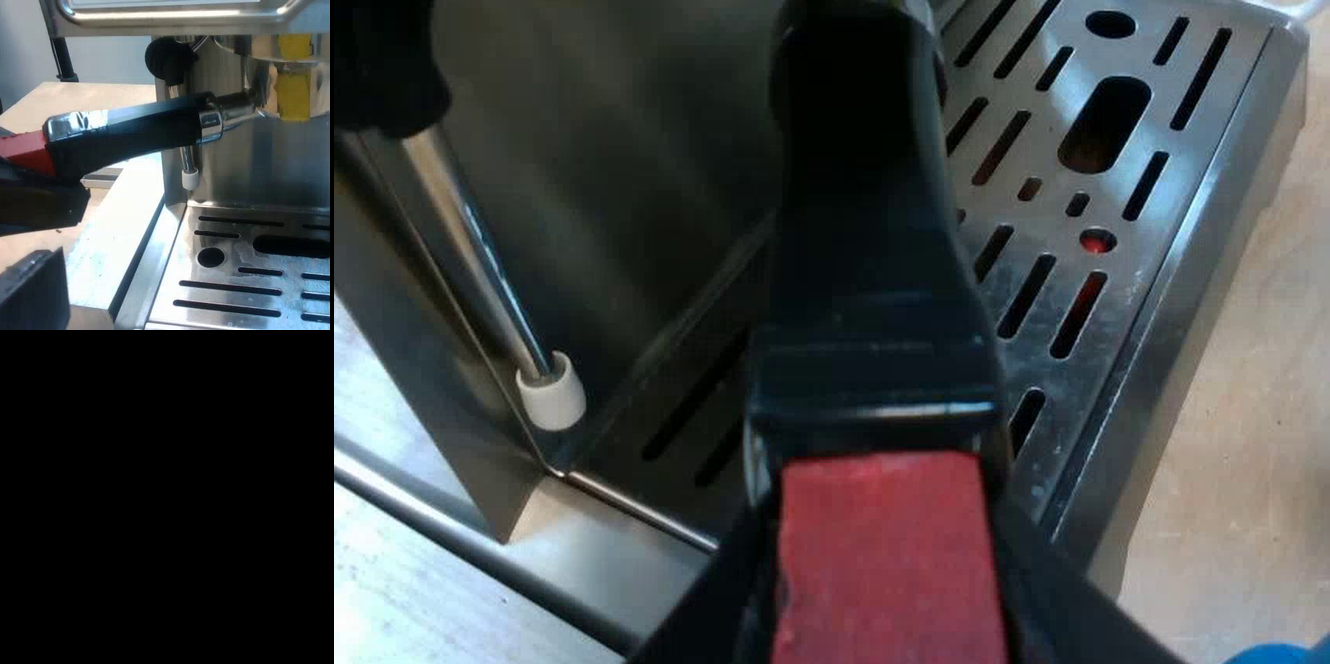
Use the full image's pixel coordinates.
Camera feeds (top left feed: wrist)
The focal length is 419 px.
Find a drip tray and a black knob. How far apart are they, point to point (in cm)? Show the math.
Drip tray: pixel (278, 275), depth ~ 27.5 cm
Black knob: pixel (166, 59), depth ~ 26.4 cm
Offset in the image plane ~ 15.6 cm
Depth offset = 27.5 - 26.4 = 1.1 cm
Total distance = sqrt(offset in the image plane**2 + depth offset**2) = sqrt(15.6**2 + 1.1**2) = 15.6 cm
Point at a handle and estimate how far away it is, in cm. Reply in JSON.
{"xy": [135, 130], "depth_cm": 19.8}
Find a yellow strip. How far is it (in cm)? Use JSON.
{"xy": [294, 90], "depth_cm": 20.1}
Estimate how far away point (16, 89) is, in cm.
136.4
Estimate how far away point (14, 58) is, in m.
1.298
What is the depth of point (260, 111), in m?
0.219
